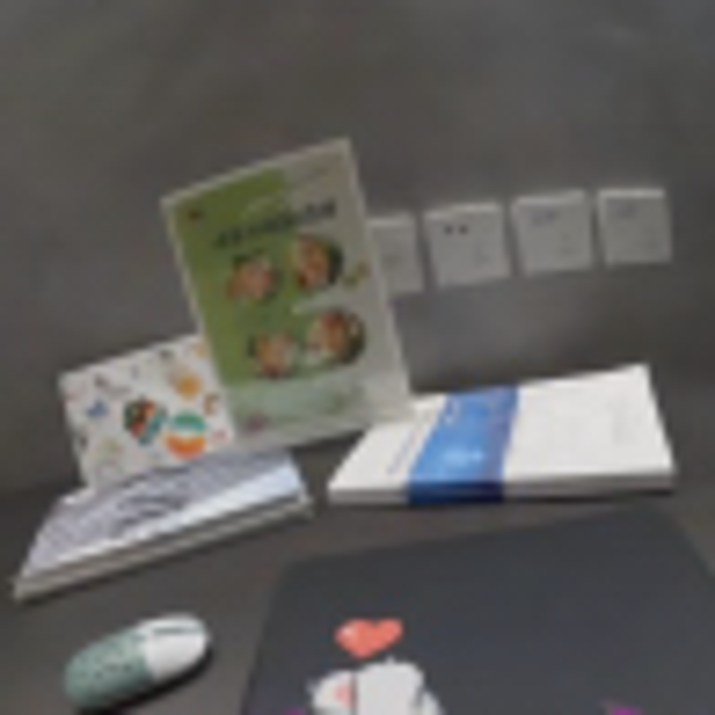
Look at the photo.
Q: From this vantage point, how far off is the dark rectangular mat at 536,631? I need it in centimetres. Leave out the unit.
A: 33.7
